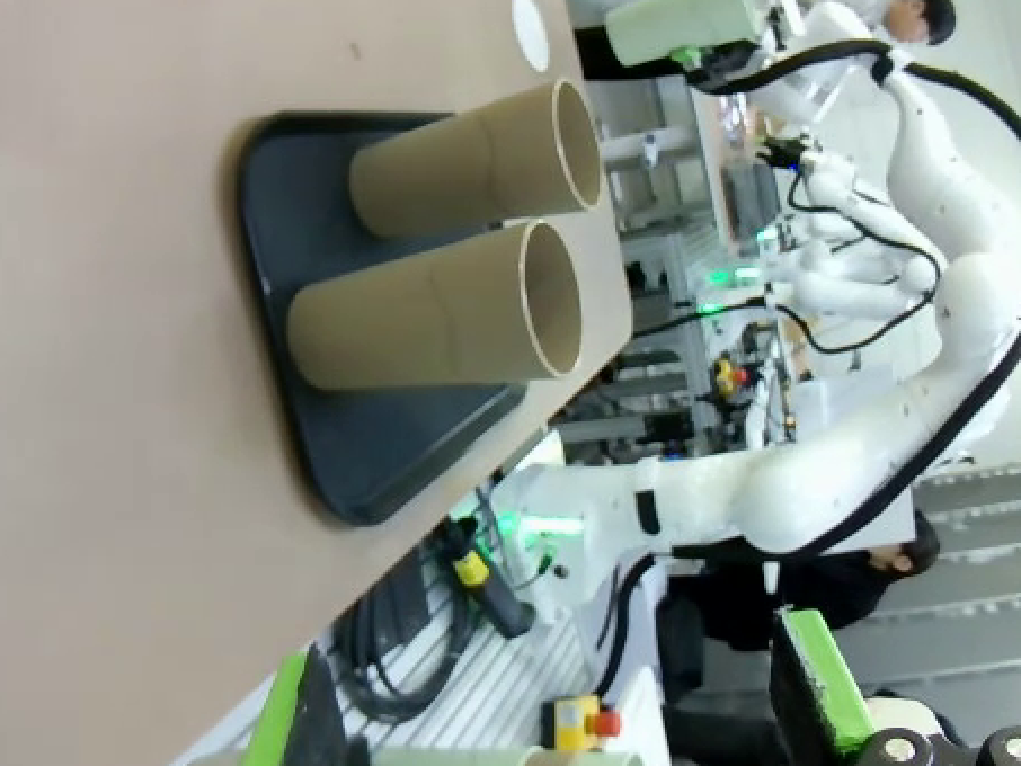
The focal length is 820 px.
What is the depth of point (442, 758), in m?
0.68
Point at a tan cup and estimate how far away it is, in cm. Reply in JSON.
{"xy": [433, 314], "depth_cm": 41.9}
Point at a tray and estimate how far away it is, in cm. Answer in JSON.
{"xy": [300, 242], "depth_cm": 49.6}
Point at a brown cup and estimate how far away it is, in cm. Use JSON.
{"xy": [467, 161], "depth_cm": 49.8}
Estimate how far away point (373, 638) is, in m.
0.72
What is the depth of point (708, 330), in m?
2.26
